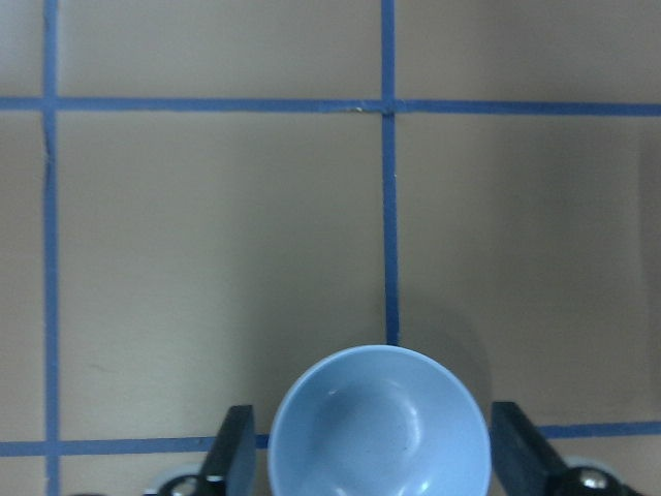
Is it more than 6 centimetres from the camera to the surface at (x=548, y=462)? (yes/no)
yes
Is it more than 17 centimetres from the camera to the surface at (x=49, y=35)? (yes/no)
yes
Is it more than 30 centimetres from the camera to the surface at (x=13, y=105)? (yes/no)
yes
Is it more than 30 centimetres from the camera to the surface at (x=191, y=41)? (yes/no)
yes
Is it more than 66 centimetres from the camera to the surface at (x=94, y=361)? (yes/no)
no
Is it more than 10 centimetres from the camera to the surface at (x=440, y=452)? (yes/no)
yes
